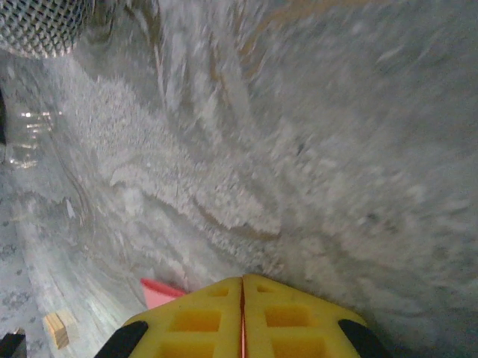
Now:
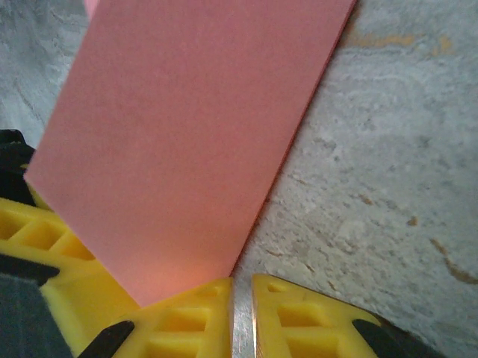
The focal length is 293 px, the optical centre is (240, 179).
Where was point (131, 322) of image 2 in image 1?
on the gripper
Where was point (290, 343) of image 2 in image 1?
on the gripper
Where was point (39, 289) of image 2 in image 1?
out of view
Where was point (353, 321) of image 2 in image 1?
on the gripper
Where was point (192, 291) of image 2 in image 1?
on the gripper
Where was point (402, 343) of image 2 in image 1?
on the gripper
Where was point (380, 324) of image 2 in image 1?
on the gripper
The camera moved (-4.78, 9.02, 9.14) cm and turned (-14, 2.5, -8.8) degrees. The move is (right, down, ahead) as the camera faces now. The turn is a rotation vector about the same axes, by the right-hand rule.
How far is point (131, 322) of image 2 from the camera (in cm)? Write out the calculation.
In image 1: it moves with the camera, so can't triangulate
Depth ≈ 6.4 cm
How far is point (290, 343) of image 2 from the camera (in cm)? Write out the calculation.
In image 1: it moves with the camera, so can't triangulate
Depth ≈ 5.7 cm
